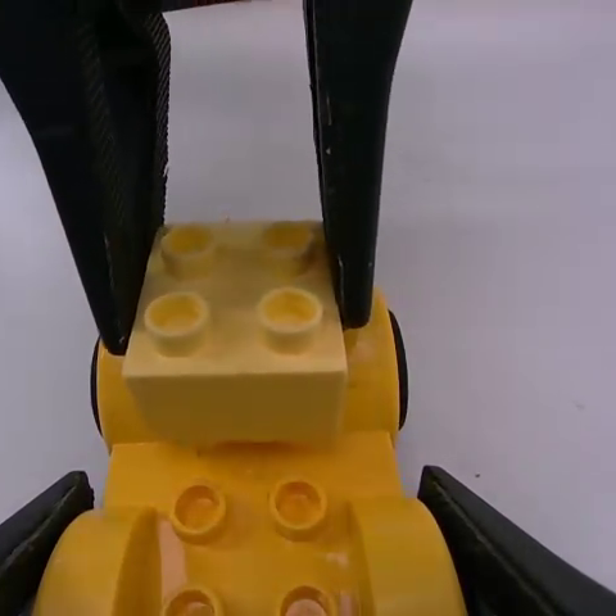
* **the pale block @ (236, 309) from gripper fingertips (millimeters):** 38
